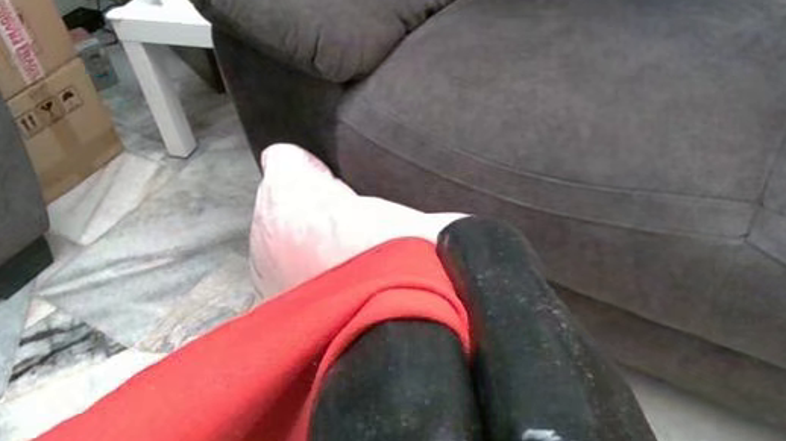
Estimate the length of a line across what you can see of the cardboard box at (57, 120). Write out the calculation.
True span ≈ 21.4 cm
Endpoints: (39, 84), (87, 176)
Apparent span = √((87 - 39)² + (176 - 84)²) = 104 px
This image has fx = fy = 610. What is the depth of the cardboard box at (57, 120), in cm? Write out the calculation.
Distance = focal length · true span / apparent span = 610 · 21.4 / 104 = 125.5 cm
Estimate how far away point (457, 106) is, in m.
0.724
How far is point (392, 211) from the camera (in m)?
0.778
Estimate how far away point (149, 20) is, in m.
1.134
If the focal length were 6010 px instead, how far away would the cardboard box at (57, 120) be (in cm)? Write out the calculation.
Distance = focal length · true span / apparent span = 6010 · 21.4 / 104 = 1236.7 cm
